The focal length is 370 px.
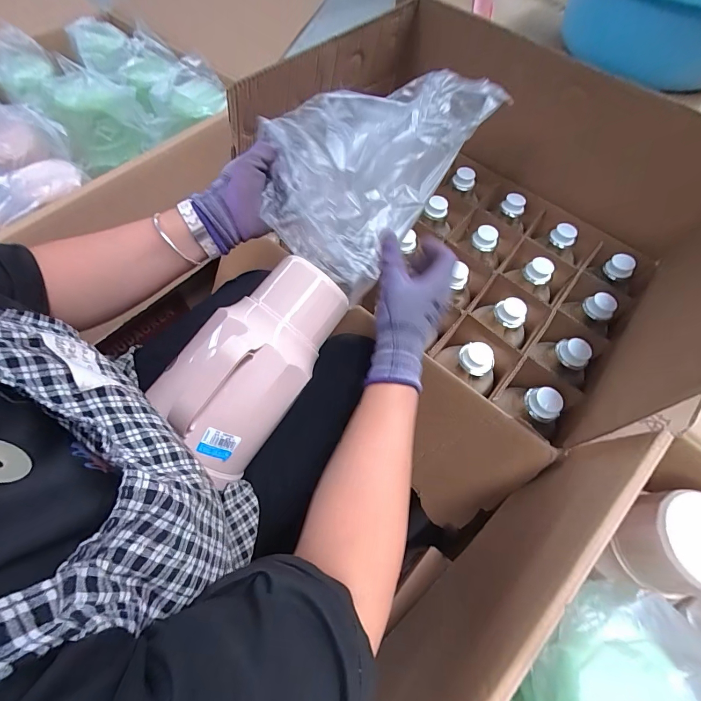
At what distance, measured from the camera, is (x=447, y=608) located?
45.1cm

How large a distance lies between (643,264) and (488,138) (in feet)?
1.480

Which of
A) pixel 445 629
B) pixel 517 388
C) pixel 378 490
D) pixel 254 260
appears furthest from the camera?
pixel 254 260

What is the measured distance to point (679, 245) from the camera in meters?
0.655

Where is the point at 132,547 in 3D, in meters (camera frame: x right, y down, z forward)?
(-0.101, 0.091, 0.171)

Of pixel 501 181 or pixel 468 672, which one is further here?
pixel 501 181

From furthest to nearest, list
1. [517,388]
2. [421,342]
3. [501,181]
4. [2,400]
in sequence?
[501,181] > [517,388] > [421,342] > [2,400]

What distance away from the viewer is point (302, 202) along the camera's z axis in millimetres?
405

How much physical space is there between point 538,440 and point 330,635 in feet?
1.333

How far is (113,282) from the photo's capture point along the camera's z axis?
1.298 feet

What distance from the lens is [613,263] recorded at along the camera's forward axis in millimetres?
690

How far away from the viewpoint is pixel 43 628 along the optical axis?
125mm

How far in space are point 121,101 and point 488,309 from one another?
733mm

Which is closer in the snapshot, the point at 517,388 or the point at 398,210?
the point at 398,210

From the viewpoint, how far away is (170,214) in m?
0.393

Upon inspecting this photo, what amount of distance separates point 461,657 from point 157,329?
0.762 m

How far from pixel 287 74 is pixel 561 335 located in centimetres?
60.0

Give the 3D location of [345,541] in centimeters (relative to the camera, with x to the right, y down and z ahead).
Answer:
(-0.4, 14.2, 27.5)

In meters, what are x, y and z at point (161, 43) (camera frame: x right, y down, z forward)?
(-0.351, -0.571, 0.688)

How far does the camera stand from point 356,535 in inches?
10.95

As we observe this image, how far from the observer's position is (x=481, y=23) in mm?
673

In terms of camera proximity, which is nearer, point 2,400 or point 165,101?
point 2,400

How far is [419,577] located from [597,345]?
1.558ft
